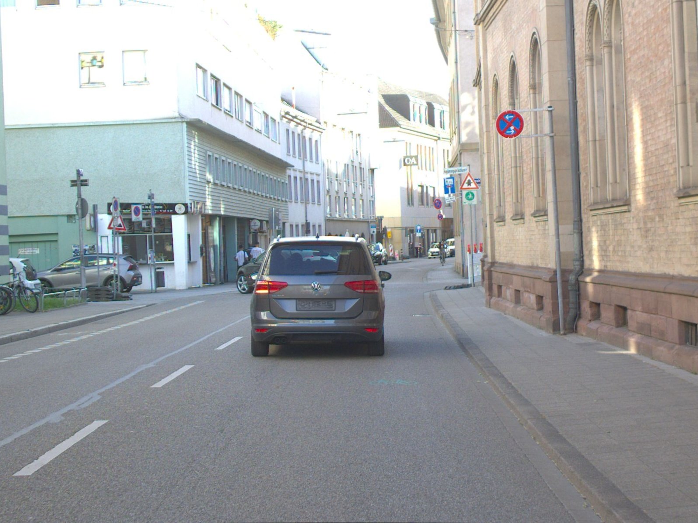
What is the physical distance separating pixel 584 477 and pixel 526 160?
59.1 ft

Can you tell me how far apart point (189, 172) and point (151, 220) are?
8.07 ft

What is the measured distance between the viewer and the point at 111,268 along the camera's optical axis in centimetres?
5252

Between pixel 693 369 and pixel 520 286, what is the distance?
43.3ft

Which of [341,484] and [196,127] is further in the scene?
[196,127]

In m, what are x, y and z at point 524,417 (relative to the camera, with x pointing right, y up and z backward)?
(1.50, -1.33, -12.77)

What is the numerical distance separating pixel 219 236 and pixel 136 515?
179ft

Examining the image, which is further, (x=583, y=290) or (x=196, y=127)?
(x=196, y=127)

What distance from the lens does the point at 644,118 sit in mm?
17598

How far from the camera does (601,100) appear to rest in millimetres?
20450

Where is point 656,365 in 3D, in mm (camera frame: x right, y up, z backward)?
(3233, -1084, -15727)

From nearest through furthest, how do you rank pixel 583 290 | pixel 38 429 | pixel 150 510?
1. pixel 150 510
2. pixel 38 429
3. pixel 583 290

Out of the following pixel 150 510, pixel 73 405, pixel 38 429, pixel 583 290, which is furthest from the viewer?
pixel 583 290

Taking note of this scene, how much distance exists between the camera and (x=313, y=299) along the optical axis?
741 inches

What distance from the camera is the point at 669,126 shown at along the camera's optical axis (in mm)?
16147

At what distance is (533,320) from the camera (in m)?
25.1

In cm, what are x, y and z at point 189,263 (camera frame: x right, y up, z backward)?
(-599, -6, -5616)

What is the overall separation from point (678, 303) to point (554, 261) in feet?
26.3

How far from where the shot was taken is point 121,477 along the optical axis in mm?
9660

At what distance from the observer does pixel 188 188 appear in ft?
184

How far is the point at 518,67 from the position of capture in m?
27.5

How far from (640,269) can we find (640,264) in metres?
0.06

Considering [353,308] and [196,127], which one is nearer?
[353,308]
